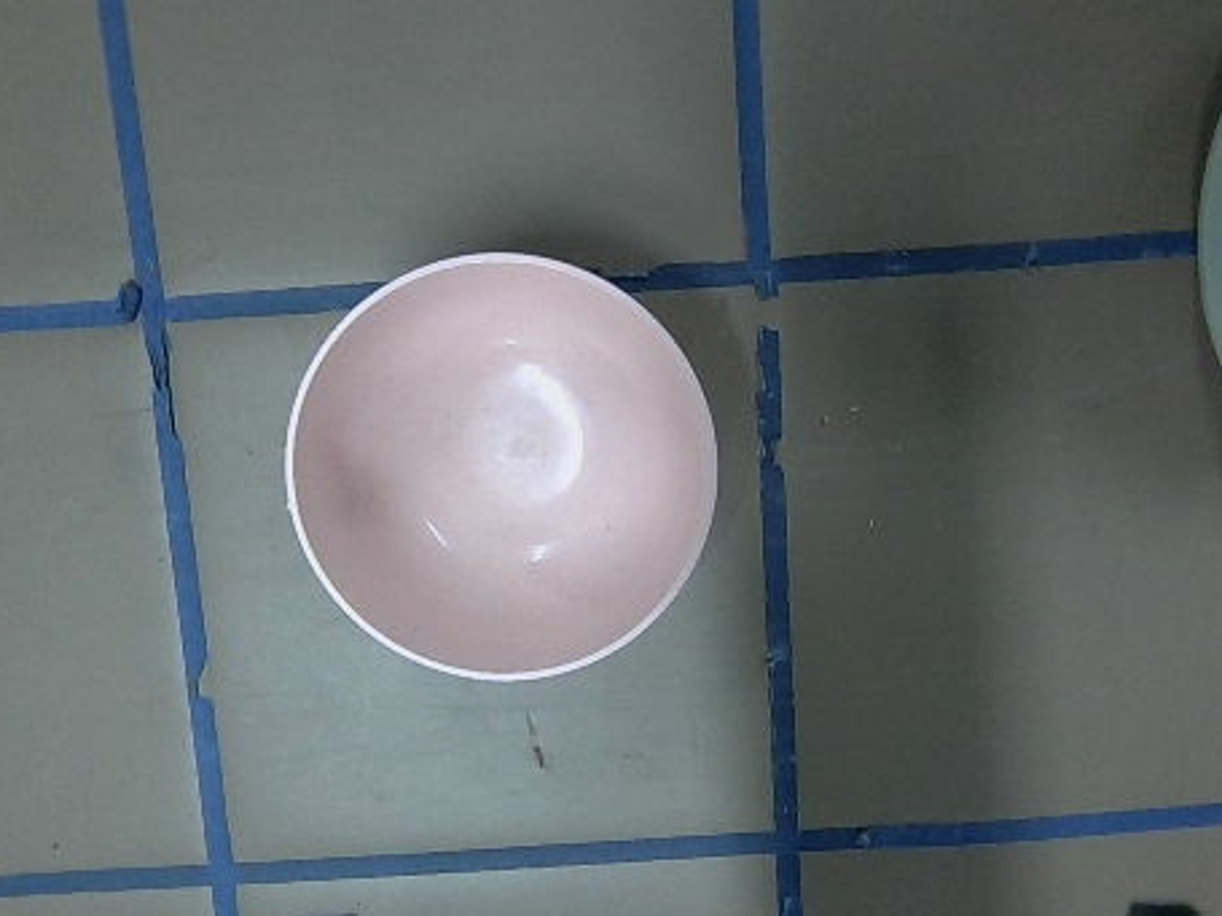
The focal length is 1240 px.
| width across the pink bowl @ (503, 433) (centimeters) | 15.0 |
